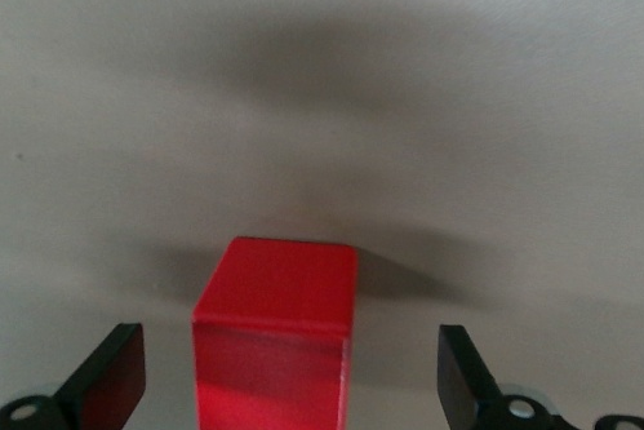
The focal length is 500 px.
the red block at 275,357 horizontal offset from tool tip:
0.005 metres left
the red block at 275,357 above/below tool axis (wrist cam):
0.004 metres down
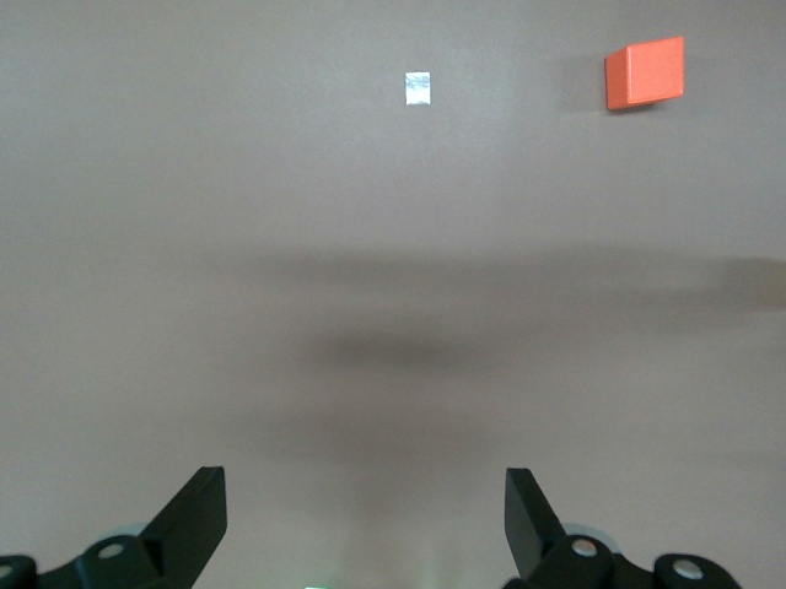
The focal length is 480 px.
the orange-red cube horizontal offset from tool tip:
0.231 metres right
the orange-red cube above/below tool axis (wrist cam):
0.240 metres up
